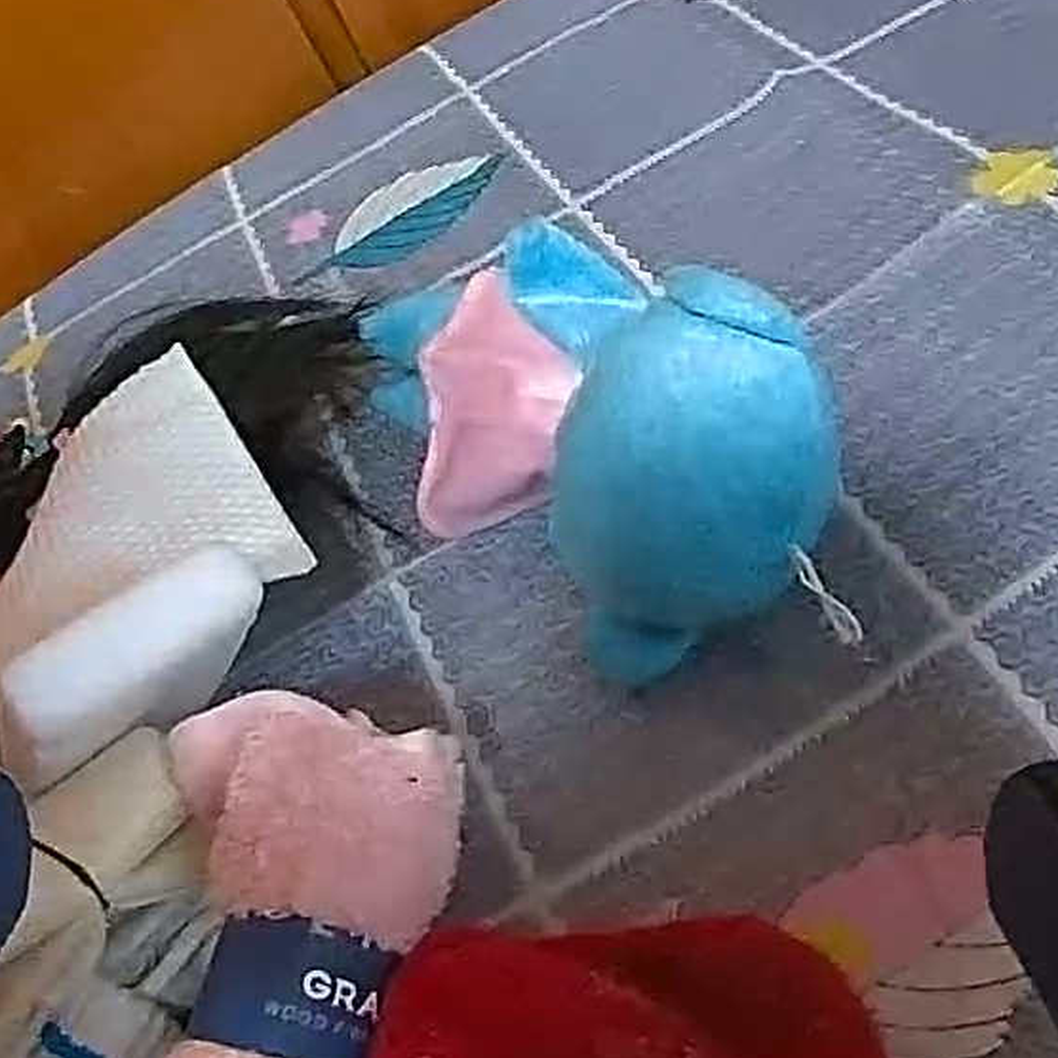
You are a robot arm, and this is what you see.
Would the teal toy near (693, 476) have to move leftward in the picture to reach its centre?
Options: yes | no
yes
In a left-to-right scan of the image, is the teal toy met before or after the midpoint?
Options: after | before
after
